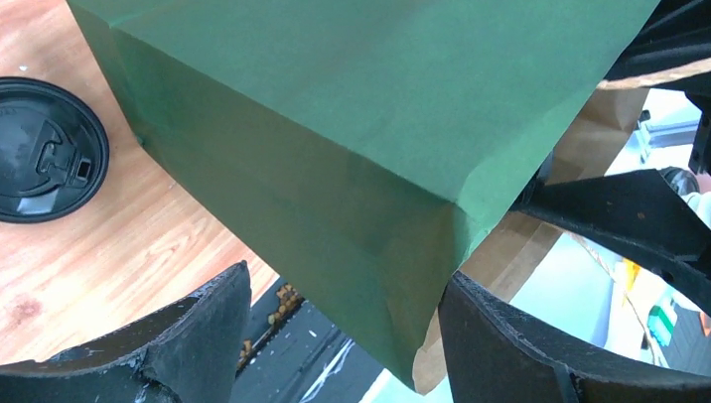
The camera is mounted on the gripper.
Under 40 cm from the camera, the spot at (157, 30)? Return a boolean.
True
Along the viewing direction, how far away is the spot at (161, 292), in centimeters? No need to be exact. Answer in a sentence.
The camera is separated from the spot at (161, 292) by 32 cm.
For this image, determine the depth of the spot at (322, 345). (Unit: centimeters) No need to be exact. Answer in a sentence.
The z-distance from the camera to the spot at (322, 345) is 40 cm.
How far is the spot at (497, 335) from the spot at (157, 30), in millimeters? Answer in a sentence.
The vector from the spot at (497, 335) to the spot at (157, 30) has a length of 180 mm.
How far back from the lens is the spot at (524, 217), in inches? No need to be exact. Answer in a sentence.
The spot at (524, 217) has a depth from the camera of 10 in.
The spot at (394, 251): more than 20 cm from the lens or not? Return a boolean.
False
